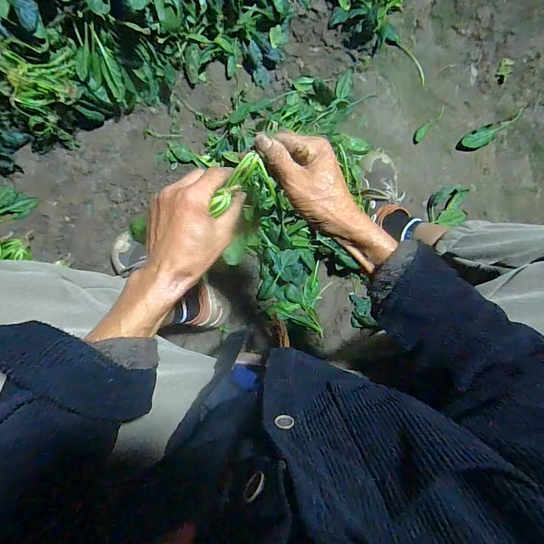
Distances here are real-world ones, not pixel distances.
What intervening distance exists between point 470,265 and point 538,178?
58.7cm

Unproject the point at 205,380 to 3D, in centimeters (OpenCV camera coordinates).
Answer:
(-8.0, 13.1, 40.7)

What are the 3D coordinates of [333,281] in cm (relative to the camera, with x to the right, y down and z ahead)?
(13.5, 1.9, 72.3)

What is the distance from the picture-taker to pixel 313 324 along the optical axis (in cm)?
71.4

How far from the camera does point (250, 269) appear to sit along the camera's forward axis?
0.697m

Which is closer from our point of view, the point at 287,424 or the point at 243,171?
the point at 287,424

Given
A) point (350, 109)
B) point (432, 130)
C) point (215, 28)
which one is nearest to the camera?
point (215, 28)

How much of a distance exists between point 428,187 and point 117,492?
0.796 m

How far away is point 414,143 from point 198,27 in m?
0.539

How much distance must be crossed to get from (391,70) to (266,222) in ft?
1.620

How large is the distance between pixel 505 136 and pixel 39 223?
42.26 inches

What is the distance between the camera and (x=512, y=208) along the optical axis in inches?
33.06

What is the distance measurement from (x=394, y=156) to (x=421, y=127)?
12.1cm

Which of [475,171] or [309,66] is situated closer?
[309,66]

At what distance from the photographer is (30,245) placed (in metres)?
0.617

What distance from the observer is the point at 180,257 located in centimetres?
29.8

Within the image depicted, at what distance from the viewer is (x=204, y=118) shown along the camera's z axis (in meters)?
0.685

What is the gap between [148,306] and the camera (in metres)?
0.290

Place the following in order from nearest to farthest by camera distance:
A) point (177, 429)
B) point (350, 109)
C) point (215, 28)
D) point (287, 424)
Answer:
point (287, 424), point (177, 429), point (215, 28), point (350, 109)

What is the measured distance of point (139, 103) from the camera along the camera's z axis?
0.659m

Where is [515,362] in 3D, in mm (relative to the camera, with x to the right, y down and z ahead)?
(205, 76, 277)

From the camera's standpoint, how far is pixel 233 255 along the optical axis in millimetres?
395
